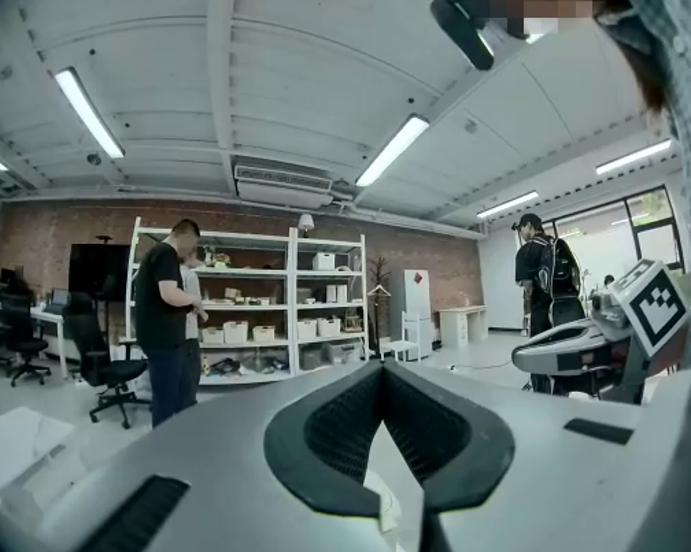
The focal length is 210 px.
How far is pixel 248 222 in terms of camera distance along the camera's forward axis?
2.985 metres

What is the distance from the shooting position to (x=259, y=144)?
2159 mm

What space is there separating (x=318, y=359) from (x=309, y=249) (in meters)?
1.551

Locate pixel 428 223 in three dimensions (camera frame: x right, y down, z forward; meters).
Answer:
(1.583, -1.008, 3.700)

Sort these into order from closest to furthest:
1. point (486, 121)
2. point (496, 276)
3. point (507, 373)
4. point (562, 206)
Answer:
point (486, 121), point (507, 373), point (562, 206), point (496, 276)

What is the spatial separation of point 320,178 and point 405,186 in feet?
4.572

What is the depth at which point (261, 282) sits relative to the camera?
2.929 metres

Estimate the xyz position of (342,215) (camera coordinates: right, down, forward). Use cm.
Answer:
(-7.0, -99.7, 336.3)

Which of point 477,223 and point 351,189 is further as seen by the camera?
point 477,223

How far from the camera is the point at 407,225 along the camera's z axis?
148.86 inches

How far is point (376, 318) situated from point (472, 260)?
10.904ft

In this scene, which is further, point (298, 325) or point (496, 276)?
point (496, 276)

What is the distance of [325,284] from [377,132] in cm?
223.9

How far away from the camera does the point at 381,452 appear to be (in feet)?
3.894

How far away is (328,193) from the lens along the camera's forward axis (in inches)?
114.42

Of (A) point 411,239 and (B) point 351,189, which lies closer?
(B) point 351,189

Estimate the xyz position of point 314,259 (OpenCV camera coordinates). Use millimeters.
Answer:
(-428, -225, 2877)

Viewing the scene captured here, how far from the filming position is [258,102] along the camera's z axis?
1.557 metres

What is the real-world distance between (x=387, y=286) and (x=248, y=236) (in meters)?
2.330

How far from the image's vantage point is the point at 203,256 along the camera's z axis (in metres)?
2.592

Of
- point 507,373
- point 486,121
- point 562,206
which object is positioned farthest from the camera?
point 562,206

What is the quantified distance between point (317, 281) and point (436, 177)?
2.437 m

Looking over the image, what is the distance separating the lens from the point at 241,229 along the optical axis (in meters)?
2.944
